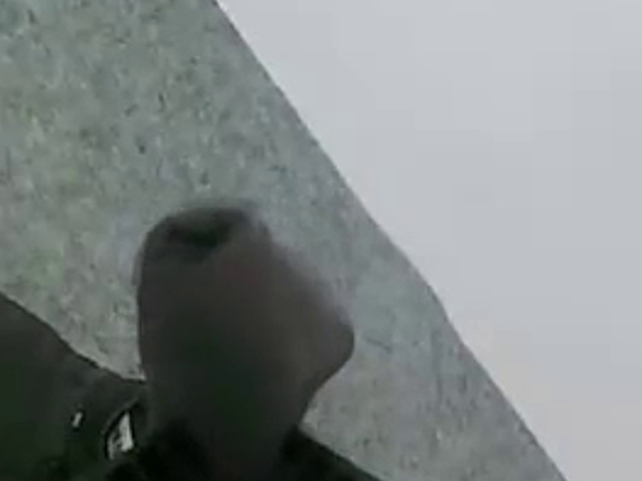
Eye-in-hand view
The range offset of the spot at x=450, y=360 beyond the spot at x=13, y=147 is 110mm.
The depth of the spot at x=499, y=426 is 498mm.
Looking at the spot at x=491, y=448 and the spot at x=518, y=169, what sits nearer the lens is the spot at x=518, y=169.
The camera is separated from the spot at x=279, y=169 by 452mm.
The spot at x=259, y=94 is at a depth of 455mm.
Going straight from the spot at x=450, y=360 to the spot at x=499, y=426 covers 40mm.
